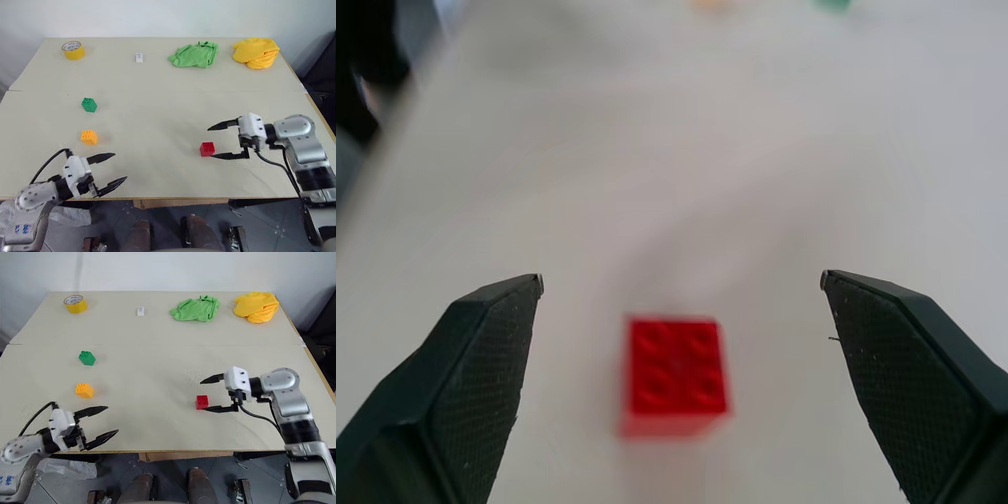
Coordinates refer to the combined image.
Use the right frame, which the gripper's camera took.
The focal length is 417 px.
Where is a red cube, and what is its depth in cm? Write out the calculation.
Location: (674, 374)
Endpoints: (622, 376), (727, 380)
Apparent size = sqrt((727 - 622)**2 + (380 - 376)**2) = 105 px
Real size ~ 3.3 cm
Depth = focal length * real size / apparent size = 417 * 3.3 / 105 = 13.1 cm
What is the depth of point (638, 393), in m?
0.12
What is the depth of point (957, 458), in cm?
6.0
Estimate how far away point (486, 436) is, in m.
0.07
